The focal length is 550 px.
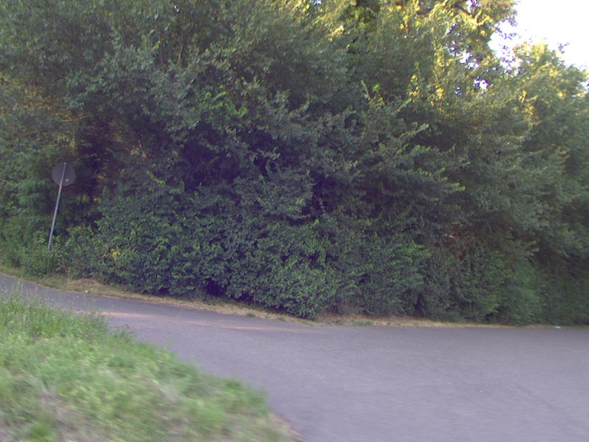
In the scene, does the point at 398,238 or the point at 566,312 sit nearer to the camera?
the point at 398,238

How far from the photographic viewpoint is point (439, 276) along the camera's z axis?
18.3 meters

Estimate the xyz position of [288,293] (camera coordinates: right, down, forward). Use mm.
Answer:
(-159, 1554, 12248)

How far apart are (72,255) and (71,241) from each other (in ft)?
1.31

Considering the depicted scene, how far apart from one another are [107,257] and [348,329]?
5838 mm

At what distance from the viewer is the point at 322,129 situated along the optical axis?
12.0 metres

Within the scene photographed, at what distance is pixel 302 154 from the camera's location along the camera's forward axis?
42.8ft

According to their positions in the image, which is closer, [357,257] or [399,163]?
[399,163]

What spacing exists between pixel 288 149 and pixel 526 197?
10.5m

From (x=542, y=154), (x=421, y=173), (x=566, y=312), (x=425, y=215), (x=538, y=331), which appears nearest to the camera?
(x=421, y=173)

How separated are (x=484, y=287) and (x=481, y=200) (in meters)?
4.64

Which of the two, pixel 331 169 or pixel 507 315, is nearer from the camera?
pixel 331 169

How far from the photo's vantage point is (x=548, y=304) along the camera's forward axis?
27.1 m

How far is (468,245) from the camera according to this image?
64.4 feet

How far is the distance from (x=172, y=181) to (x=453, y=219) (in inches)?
341

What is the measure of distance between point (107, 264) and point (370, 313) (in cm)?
677

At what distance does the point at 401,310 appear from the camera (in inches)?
594

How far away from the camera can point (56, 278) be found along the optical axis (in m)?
12.9

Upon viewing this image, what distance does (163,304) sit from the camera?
12.1 meters

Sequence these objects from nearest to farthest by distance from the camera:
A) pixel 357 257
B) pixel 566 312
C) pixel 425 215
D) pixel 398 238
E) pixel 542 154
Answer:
pixel 357 257, pixel 398 238, pixel 425 215, pixel 542 154, pixel 566 312

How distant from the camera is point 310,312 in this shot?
12.4m

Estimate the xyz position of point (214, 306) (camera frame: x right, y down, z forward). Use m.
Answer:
(-1.87, 1.92, 12.61)

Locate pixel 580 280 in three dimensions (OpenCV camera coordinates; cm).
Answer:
(1409, 291, 3003)
